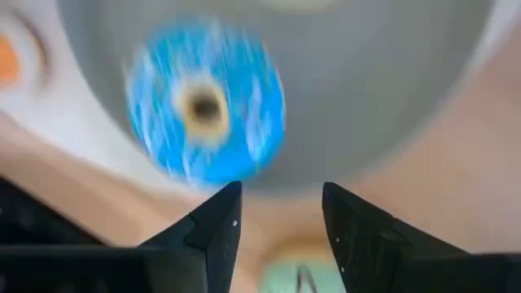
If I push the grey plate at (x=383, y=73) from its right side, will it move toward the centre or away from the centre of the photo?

Toward the centre

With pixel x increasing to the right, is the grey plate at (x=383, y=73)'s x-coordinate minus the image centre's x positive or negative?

Positive

